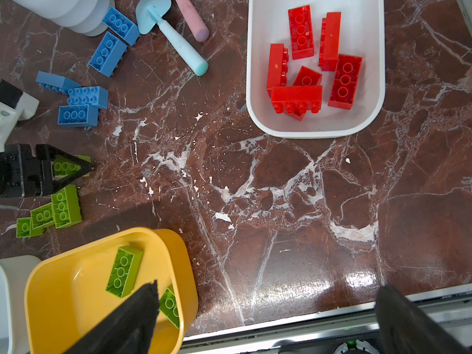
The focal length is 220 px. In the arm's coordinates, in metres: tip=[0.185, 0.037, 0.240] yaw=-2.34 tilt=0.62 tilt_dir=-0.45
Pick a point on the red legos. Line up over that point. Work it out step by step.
Red legos: at (309, 78)
Spot straight below the gripper: (296, 224)
Gap right in the picture ≈ 0.024 m
Gap up in the picture ≈ 0.192 m
Picture right, in the arm's axes = (cos(yaw), sin(yaw)) = (cos(-2.34), sin(-2.34)) = (-0.696, -0.718)
Picture up, in the arm's axes = (-sin(yaw), cos(yaw)) = (0.718, -0.696)
Move = gap right * picture right + gap up * picture up = 0.024 * (-0.696, -0.718) + 0.192 * (0.718, -0.696) = (0.121, -0.151) m
Goal = tip + move = (0.185, 0.037) + (0.121, -0.151) = (0.306, -0.114) m
Distance to move = sqrt(0.121^2 + (-0.151)^2) = 0.193 m
Lined up before the move (within 0.02 m)? 0.193 >= 0.02, so no
